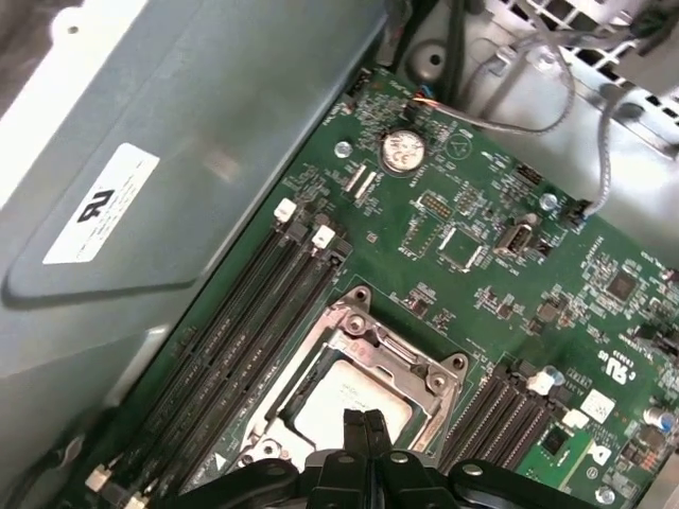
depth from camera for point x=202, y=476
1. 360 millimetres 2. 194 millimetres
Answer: 2.
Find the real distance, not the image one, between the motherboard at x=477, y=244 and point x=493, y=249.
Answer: 8 millimetres
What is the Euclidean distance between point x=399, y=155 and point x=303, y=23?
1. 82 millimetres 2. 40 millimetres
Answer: 1.
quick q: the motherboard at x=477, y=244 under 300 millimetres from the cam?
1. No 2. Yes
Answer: 2.
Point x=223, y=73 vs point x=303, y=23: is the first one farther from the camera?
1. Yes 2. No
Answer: 2.
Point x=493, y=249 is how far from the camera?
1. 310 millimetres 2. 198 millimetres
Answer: 2.
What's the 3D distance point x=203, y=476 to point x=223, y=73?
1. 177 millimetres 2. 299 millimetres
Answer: 1.
